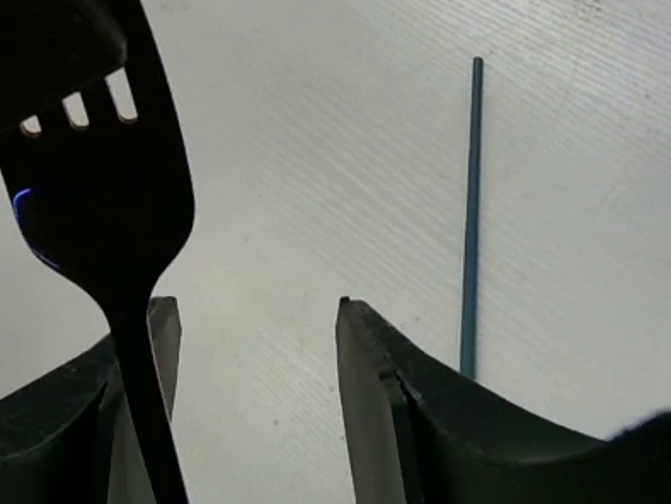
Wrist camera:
Q1. How much distance separates the camera from the point at <527, 77> (cm)? Roughly is fine. Answer in JSON.
A1. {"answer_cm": 32}

Q2. How much distance separates the camera from the point at <208, 148> (cm)? Roughly is fine. Answer in JSON.
A2. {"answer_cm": 39}

Q3. How much distance separates the camera from the point at <620, 114> (cm)? Roughly is fine. Answer in JSON.
A3. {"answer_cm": 31}

Q4. How much distance separates the camera from the point at <254, 89> (cm)? Roughly is fine. Answer in JSON.
A4. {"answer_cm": 37}

Q5. How much distance separates the camera from the point at <40, 38> (cm)? Roughly is fine. Answer in JSON.
A5. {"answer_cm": 6}

Q6. How much distance separates the camera from the point at <525, 143> (cm)? Roughly is fine. Answer in JSON.
A6. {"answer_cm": 32}

Q7. Estimate how far from the lens the point at <177, 433> is. (in cm) Roughly is fine. Answer in JSON.
A7. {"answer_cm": 39}

